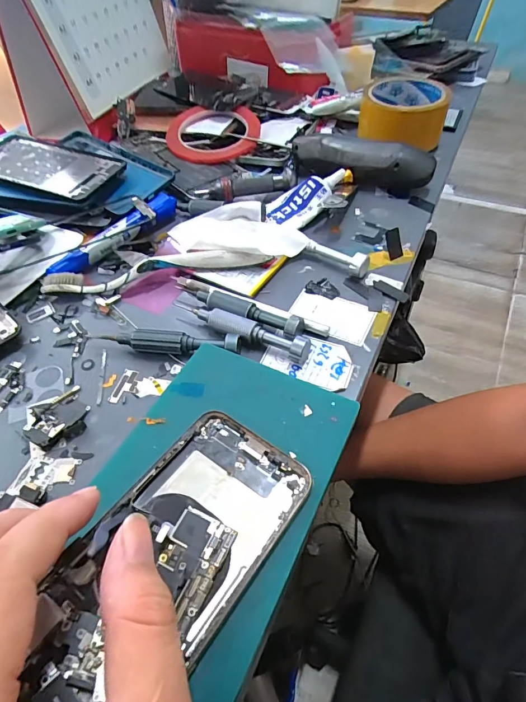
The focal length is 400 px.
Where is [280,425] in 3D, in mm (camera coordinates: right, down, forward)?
(10, 41, 224)

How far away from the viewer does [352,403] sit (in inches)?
9.13

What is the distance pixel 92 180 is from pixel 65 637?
1.227 feet

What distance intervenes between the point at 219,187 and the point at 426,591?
1.573 feet

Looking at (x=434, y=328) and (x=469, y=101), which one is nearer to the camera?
(x=469, y=101)

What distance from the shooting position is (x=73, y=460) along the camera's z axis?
0.229 m

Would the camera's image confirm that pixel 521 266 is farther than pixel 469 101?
Yes

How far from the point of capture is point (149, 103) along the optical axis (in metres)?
0.526

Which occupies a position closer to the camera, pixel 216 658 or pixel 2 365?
pixel 216 658

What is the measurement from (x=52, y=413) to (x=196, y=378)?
91mm

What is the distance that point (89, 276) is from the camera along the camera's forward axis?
33.8 centimetres

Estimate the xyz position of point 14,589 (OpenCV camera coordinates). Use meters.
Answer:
(-0.071, 0.068, 0.116)

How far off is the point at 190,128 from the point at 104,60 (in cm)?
13.8

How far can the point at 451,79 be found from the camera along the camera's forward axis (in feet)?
1.912

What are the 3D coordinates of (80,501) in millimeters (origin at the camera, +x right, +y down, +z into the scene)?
(-71, 59, 157)

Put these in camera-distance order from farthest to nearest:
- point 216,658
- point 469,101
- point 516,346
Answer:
point 516,346, point 469,101, point 216,658

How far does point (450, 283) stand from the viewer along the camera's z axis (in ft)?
4.592

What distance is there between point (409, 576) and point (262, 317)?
1.226 ft

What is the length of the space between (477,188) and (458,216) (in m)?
0.325

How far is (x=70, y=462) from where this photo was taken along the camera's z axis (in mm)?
229

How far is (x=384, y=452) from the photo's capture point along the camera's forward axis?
46.8cm

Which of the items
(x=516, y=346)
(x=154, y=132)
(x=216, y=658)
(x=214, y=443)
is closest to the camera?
(x=216, y=658)

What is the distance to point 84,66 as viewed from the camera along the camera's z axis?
464 millimetres
